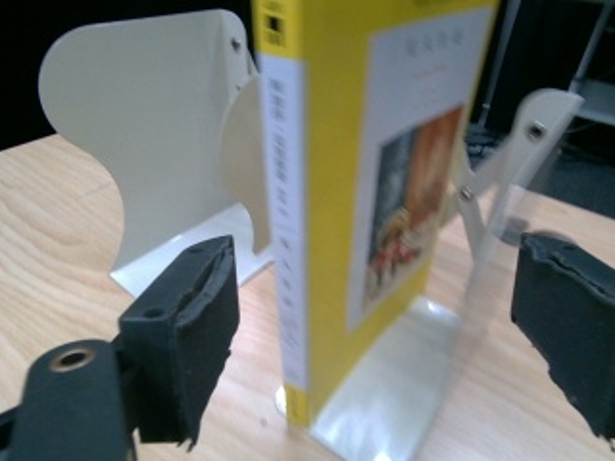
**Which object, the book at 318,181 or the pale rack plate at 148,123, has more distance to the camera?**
The pale rack plate

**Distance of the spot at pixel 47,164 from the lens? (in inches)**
18.6 inches

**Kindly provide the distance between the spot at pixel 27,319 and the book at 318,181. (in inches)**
10.2 inches

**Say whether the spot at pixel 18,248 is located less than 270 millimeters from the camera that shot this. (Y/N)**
N

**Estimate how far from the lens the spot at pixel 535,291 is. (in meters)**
0.085 meters

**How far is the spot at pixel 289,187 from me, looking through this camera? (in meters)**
0.149 meters

